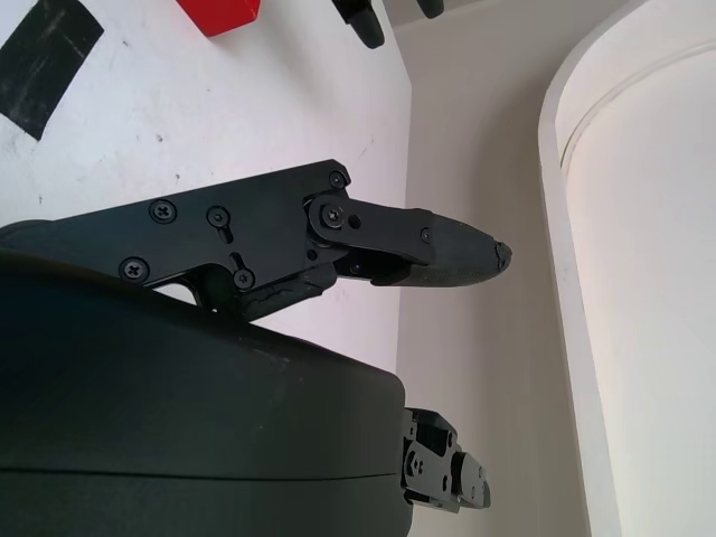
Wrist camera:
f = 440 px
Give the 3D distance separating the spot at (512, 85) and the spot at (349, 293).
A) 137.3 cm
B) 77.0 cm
B) 77.0 cm

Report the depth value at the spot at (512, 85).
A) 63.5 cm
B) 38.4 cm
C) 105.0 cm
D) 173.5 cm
C) 105.0 cm

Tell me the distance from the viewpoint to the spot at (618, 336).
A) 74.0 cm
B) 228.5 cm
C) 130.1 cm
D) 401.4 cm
A) 74.0 cm

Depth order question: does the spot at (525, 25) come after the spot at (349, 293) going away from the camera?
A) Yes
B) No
A) Yes

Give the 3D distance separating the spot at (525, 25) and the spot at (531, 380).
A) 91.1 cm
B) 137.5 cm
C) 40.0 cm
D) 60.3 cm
A) 91.1 cm

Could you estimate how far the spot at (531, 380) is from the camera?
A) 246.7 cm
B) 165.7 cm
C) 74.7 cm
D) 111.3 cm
C) 74.7 cm

